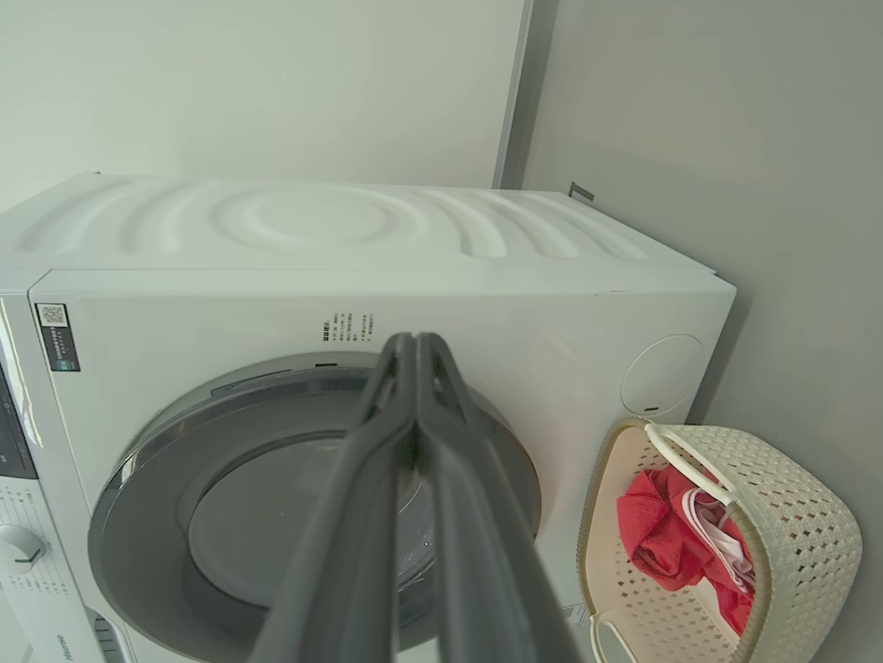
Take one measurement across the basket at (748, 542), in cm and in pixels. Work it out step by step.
Physical span ≈ 27.6 cm
Edges: (579, 542), (861, 542)
Apparent span = 861 - 579 = 282 px
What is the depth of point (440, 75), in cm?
94.8
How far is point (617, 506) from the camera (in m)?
0.576
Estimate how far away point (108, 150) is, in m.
0.942
